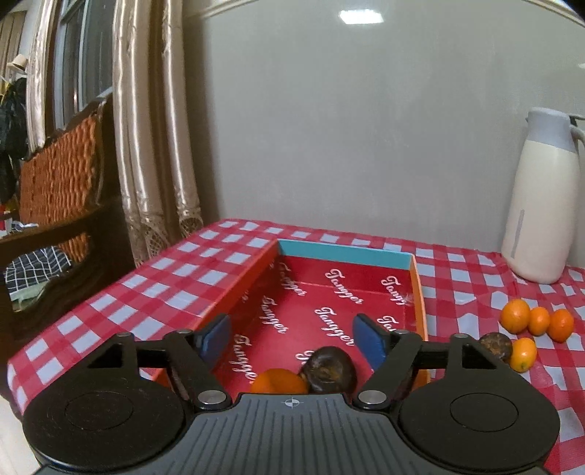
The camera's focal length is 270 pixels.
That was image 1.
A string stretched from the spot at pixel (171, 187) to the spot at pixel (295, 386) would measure 0.576 metres.
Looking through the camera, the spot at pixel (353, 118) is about 0.455 metres away.
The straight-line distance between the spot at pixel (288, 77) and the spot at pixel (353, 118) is 0.158 metres.
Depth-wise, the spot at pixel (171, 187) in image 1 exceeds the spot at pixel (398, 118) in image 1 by 0.179 metres.
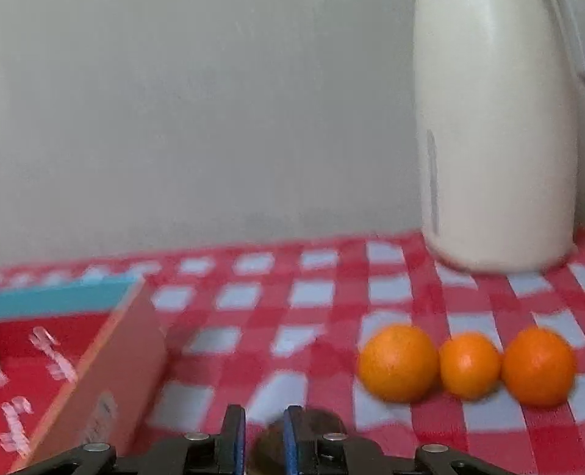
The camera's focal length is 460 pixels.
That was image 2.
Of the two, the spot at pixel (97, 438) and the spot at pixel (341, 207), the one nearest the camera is the spot at pixel (97, 438).
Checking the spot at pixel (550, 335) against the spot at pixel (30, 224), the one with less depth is the spot at pixel (550, 335).
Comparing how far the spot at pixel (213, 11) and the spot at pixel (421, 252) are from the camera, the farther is the spot at pixel (213, 11).
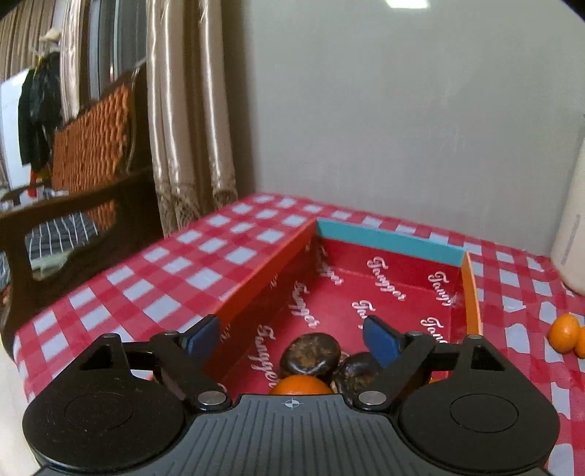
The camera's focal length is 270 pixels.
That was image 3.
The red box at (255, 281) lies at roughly 0.207 metres from the camera.
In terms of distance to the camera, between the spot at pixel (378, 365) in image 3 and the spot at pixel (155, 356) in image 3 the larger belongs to the spot at pixel (378, 365) in image 3.
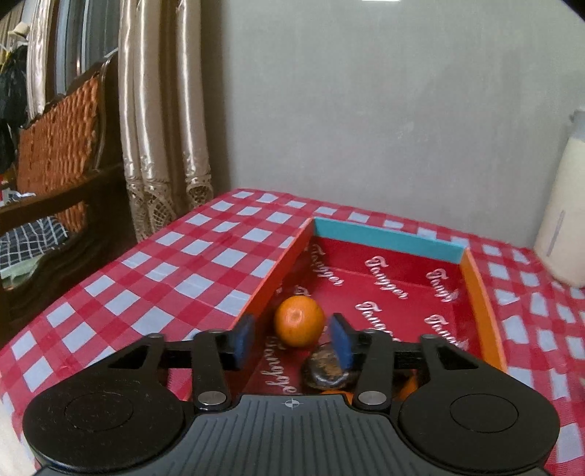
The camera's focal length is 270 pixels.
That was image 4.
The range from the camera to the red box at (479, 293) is 0.180 metres.
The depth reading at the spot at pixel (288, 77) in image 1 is 0.468 metres.
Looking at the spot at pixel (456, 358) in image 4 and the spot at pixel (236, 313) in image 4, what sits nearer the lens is the spot at pixel (456, 358) in image 4.
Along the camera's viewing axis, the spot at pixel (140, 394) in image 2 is 0.219 metres out.
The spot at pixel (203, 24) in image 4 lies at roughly 0.433 metres from the camera.
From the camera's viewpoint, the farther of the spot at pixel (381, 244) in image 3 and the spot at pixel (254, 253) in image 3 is the spot at pixel (254, 253) in image 3.
